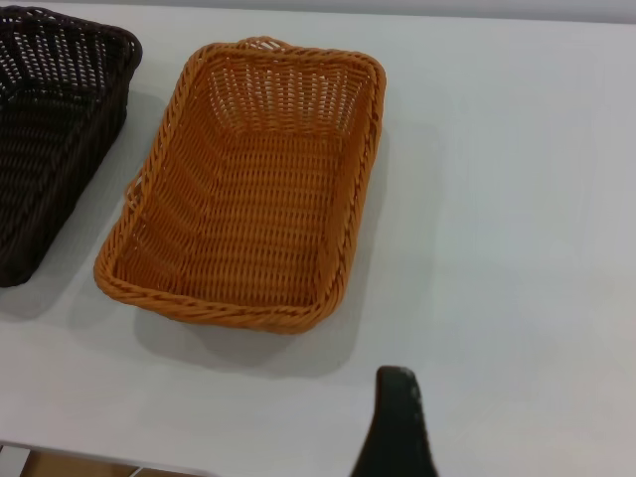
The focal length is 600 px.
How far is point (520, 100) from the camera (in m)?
0.629
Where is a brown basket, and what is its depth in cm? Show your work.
Location: (235, 233)
Endpoints: (146, 160), (362, 207)
Span in pixels = sqrt((362 - 146)^2 + (207 - 160)^2) = 221 px
Physical span ≈ 19.0 cm
Depth = focal length * physical span / span in pixels = 600 * 19.0 / 221 = 51.6 cm
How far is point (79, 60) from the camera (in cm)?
63.7
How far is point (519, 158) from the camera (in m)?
0.590
